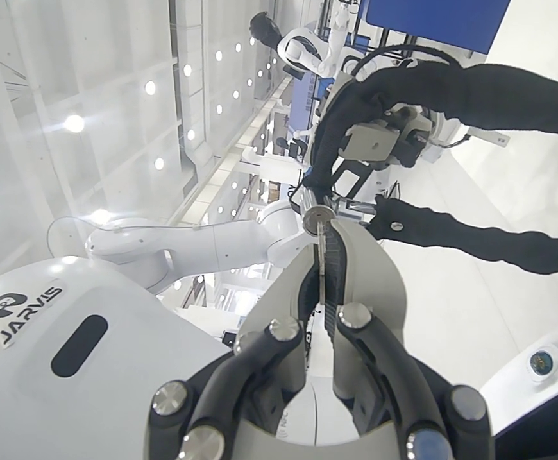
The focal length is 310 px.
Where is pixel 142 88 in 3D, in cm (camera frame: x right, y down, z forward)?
(-191.4, -202.0, 452.0)

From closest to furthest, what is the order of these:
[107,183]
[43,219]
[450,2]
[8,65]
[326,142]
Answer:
1. [326,142]
2. [450,2]
3. [8,65]
4. [43,219]
5. [107,183]

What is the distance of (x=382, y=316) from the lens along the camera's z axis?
0.091m

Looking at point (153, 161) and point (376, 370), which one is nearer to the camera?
point (376, 370)

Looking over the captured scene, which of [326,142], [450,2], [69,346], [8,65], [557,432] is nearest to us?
[326,142]

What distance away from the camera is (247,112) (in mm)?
6829

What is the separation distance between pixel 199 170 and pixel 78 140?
2535 mm

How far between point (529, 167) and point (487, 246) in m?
0.258

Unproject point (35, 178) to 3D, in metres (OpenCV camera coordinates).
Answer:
(-2.582, -0.560, 3.384)

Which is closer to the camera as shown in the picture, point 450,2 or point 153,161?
point 450,2

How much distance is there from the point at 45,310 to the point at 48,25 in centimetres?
420.2

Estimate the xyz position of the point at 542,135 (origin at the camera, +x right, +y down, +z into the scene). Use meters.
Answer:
(0.344, -0.125, 0.363)

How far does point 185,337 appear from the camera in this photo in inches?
15.74

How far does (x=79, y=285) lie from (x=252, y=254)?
0.965 feet

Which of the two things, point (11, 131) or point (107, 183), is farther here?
point (107, 183)

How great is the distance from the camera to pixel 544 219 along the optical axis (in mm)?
329

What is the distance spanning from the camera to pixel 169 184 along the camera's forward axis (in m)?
5.410

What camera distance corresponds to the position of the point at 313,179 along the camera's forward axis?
0.192 metres

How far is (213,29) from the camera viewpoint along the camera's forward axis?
5657 millimetres

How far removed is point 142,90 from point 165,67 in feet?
1.987

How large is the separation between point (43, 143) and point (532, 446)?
443.6cm

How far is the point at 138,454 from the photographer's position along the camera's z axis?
0.285 meters

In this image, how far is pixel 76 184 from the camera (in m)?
3.882
